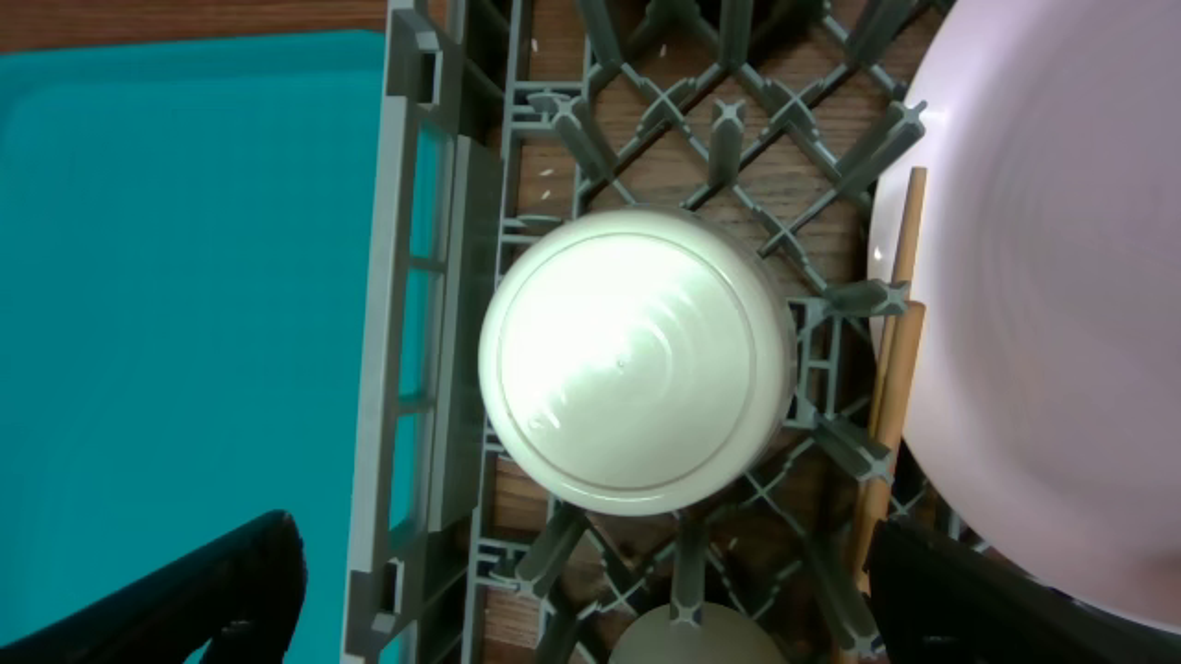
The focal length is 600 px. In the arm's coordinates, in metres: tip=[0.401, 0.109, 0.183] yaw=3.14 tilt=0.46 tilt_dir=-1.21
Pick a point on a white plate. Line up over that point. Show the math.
White plate: at (1043, 439)
Spot straight below the gripper: (639, 440)
Gap right in the picture ≈ 0.147 m
Gap up in the picture ≈ -0.007 m
Picture right, in the arm's axes = (cos(yaw), sin(yaw)) = (cos(3.14), sin(3.14)) = (-1.000, 0.002)
Picture up, in the arm's axes = (-sin(yaw), cos(yaw)) = (-0.002, -1.000)
Move = gap right * picture right + gap up * picture up = 0.147 * (-1.000, 0.002) + (-0.007) * (-0.002, -1.000) = (-0.147, 0.007) m
Goal = tip + move = (0.401, 0.109) + (-0.147, 0.007) = (0.254, 0.116) m
Distance to move = sqrt((-0.147)^2 + 0.007^2) = 0.147 m
Already lined up (within 0.02 m)? 0.147 >= 0.02, so no
